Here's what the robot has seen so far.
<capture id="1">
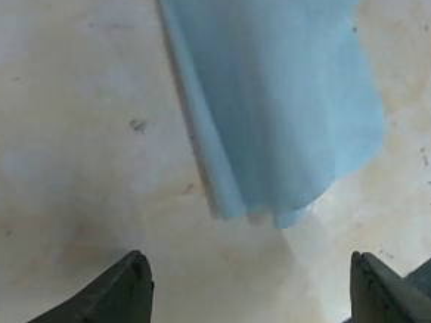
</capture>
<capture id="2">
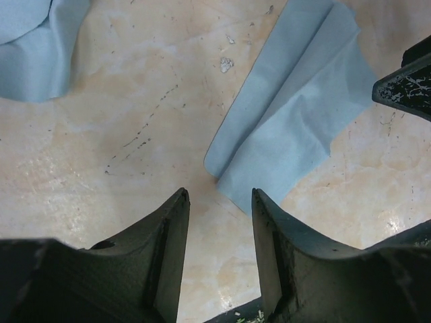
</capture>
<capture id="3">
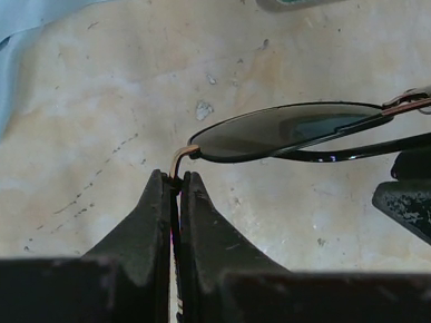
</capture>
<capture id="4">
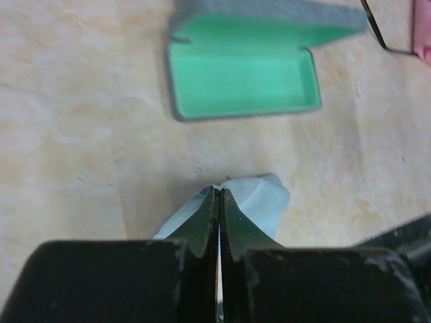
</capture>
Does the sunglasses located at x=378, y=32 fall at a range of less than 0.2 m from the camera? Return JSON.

{"value": false}

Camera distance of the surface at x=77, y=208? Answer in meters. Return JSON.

{"value_m": 0.189}

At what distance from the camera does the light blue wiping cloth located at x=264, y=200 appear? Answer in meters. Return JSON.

{"value_m": 0.244}

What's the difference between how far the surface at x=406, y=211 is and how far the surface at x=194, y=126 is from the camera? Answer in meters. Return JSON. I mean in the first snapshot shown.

{"value_m": 0.024}

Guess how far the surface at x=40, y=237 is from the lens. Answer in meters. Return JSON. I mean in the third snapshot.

{"value_m": 0.182}

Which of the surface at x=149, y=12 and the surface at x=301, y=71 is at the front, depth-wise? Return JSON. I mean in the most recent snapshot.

{"value": "surface at x=149, y=12"}

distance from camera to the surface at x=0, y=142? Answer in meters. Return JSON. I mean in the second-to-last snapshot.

{"value_m": 0.172}

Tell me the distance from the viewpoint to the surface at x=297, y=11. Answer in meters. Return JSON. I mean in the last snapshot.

{"value_m": 0.184}

